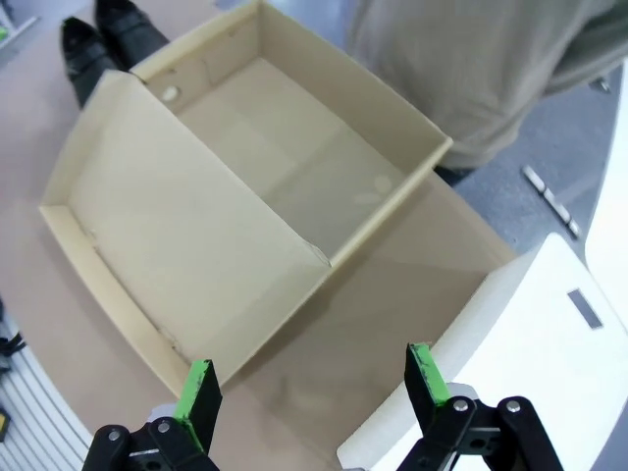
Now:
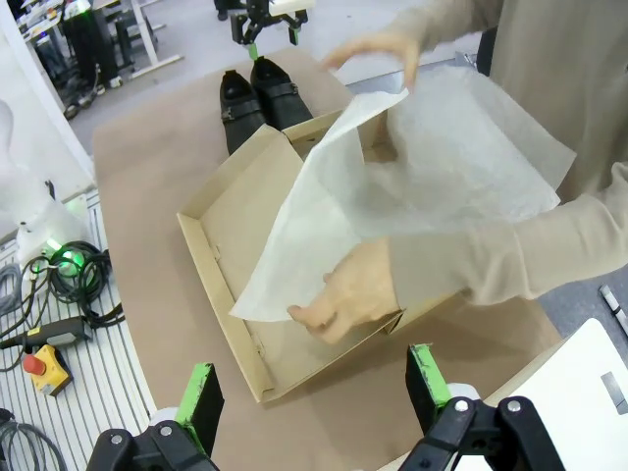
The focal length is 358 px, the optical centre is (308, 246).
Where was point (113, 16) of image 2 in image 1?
out of view
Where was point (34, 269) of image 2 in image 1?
out of view
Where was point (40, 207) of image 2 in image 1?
out of view
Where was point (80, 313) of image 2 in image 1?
out of view
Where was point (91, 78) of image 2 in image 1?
out of view
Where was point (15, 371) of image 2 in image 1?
out of view
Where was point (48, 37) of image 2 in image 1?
out of view
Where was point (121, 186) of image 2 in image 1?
out of view
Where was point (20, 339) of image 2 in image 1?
out of view
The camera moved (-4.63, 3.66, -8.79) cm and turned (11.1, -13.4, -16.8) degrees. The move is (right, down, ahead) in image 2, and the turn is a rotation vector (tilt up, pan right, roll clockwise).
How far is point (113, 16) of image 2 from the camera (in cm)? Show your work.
Same point in image 1: out of view, so can't triangulate
Depth ~ 220.3 cm
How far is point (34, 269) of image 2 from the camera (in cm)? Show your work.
Same point in image 1: out of view, so can't triangulate
Depth ~ 65.5 cm
